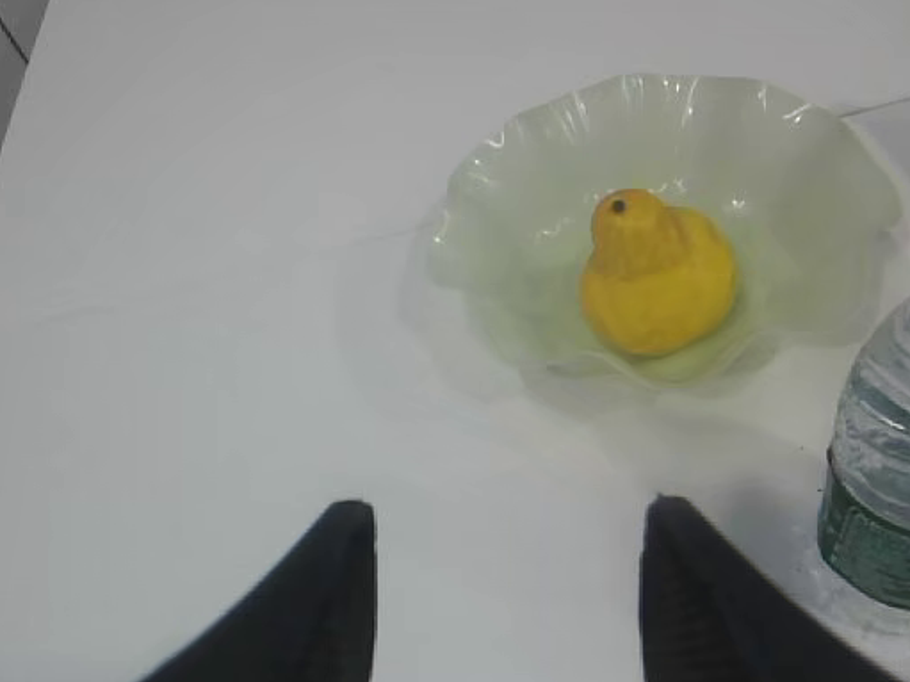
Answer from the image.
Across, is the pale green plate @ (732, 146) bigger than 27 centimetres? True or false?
false
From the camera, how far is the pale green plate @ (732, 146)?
48.1 centimetres
